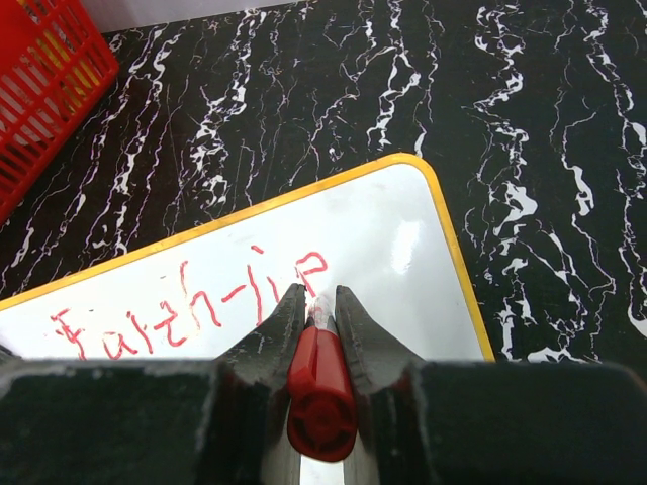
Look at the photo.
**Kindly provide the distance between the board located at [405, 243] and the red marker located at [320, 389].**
Roughly 16.0 cm.

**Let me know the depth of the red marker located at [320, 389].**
Roughly 7.1 cm.

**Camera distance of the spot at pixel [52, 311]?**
Roughly 24.3 cm.

